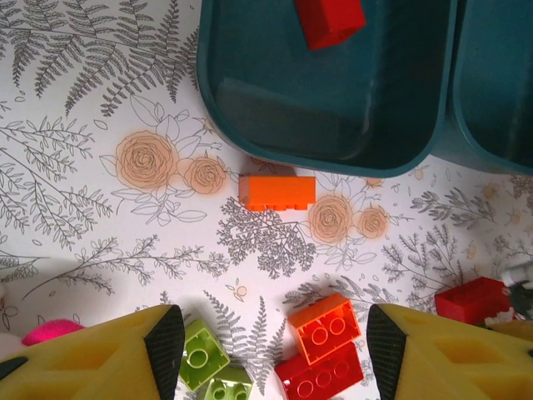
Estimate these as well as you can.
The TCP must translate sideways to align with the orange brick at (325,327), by 4.1 cm right.
